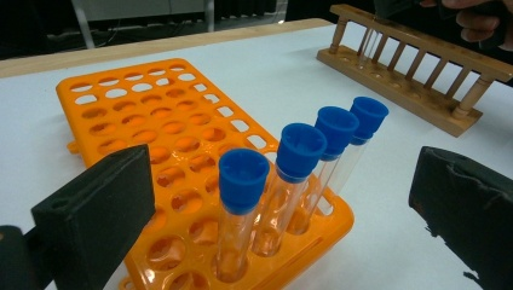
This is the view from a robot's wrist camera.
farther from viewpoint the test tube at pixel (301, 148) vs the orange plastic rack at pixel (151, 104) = orange plastic rack
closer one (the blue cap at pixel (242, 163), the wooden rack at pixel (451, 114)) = blue cap
